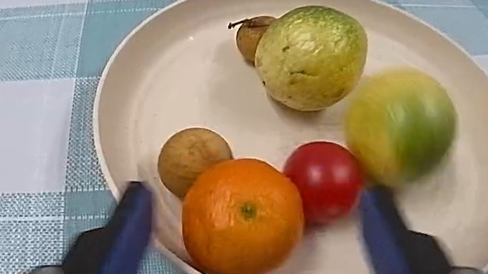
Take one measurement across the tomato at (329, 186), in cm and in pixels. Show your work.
Actual span: about 3.0 cm
Edge pixels: (310, 143), (343, 216)
Apparent span = sqrt((343 - 310)^2 + (216 - 143)^2) = 80 px
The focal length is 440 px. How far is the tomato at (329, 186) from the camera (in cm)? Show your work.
Depth = focal length * actual span / apparent span = 440 * 3.0 / 80 = 16.5 cm
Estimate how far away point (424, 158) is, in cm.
16.0
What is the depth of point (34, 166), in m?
0.173
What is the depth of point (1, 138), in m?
0.182
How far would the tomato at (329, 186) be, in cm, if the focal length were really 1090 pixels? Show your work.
Depth = focal length * actual span / apparent span = 1090 * 3.0 / 80 = 40.9 cm
